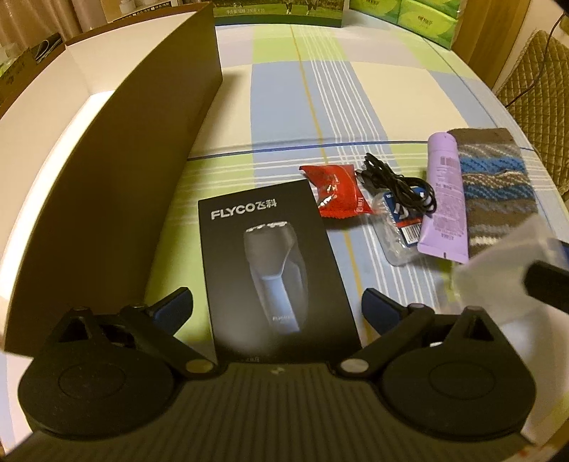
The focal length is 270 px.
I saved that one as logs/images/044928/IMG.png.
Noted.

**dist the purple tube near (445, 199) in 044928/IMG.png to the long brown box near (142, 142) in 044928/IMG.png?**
The distance separating the purple tube near (445, 199) in 044928/IMG.png and the long brown box near (142, 142) in 044928/IMG.png is roughly 0.223 m.

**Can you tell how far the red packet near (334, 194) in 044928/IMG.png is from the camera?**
The red packet near (334, 194) in 044928/IMG.png is at a depth of 0.201 m.

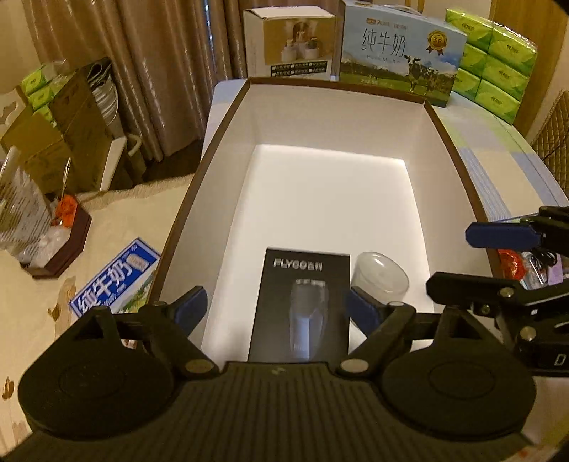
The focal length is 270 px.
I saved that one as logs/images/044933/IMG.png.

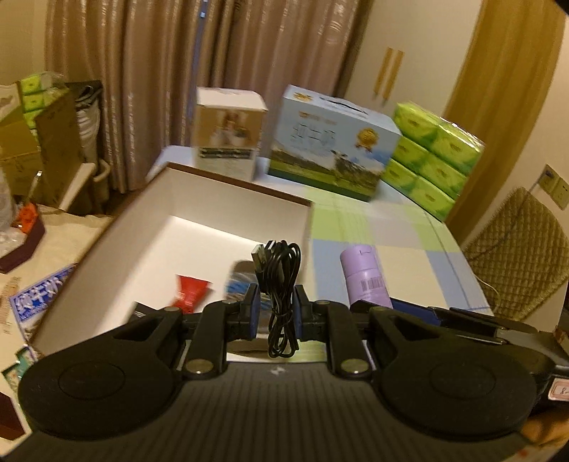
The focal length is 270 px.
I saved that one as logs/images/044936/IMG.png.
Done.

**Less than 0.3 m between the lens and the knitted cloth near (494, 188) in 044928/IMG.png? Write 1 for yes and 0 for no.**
1

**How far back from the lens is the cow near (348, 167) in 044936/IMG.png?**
The cow near (348, 167) in 044936/IMG.png sits 0.596 m from the camera.

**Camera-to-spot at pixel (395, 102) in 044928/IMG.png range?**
The z-distance from the camera to the spot at pixel (395, 102) in 044928/IMG.png is 0.285 m.

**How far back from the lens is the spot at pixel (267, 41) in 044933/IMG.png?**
The spot at pixel (267, 41) in 044933/IMG.png has a depth from the camera of 0.328 m.

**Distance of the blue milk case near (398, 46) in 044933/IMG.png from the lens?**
The distance from the camera to the blue milk case near (398, 46) in 044933/IMG.png is 0.394 m.

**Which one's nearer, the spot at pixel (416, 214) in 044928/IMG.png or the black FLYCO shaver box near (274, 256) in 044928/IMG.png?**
Measured from the camera, the closer of the spot at pixel (416, 214) in 044928/IMG.png and the black FLYCO shaver box near (274, 256) in 044928/IMG.png is the black FLYCO shaver box near (274, 256) in 044928/IMG.png.

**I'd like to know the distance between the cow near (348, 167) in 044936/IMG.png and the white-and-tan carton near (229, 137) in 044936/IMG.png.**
Measured point to point, the cow near (348, 167) in 044936/IMG.png and the white-and-tan carton near (229, 137) in 044936/IMG.png are 0.281 m apart.

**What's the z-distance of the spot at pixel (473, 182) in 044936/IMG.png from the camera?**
From the lens, the spot at pixel (473, 182) in 044936/IMG.png is about 0.797 m away.

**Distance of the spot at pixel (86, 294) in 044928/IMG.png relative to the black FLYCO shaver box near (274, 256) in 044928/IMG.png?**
distance from the black FLYCO shaver box near (274, 256) in 044928/IMG.png to the spot at pixel (86, 294) in 044928/IMG.png is roughly 0.116 m

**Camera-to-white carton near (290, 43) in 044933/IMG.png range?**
The range from the camera to the white carton near (290, 43) in 044933/IMG.png is 0.342 m.

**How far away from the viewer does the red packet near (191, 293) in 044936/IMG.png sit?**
The z-distance from the camera to the red packet near (191, 293) in 044936/IMG.png is 0.340 m.

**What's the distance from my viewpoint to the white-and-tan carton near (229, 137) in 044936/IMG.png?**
From where the picture was taken, the white-and-tan carton near (229, 137) in 044936/IMG.png is about 0.499 m away.

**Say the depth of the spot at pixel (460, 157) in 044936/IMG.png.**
The spot at pixel (460, 157) in 044936/IMG.png has a depth from the camera of 0.547 m.

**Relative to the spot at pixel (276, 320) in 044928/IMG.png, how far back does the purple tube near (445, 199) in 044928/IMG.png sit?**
The purple tube near (445, 199) in 044928/IMG.png is farther from the camera than the spot at pixel (276, 320) in 044928/IMG.png by 0.029 m.

